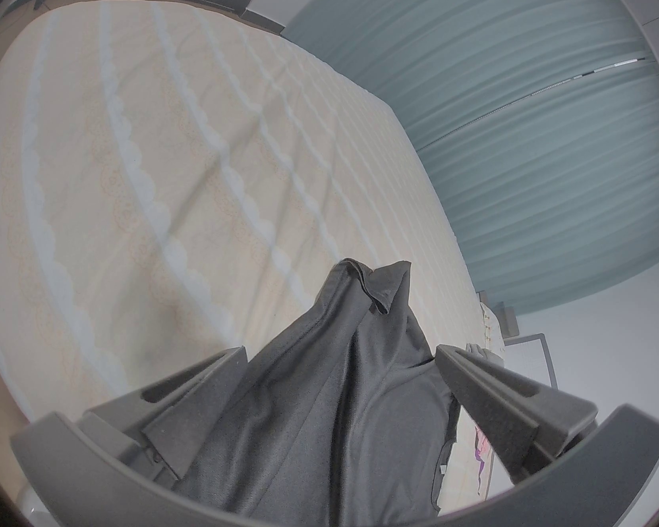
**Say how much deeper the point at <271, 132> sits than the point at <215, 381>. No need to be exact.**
Approximately 14 centimeters

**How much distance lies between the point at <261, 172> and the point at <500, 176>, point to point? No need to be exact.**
Approximately 158 centimeters

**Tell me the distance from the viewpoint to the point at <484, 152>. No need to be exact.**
Approximately 104 centimeters

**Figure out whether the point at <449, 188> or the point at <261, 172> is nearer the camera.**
The point at <261, 172>

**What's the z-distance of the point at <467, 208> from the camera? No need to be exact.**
Approximately 128 centimeters

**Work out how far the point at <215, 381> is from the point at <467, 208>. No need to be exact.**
Approximately 166 centimeters

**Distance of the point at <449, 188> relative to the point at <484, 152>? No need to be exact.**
Approximately 36 centimeters

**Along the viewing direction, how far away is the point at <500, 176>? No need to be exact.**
Approximately 105 centimeters

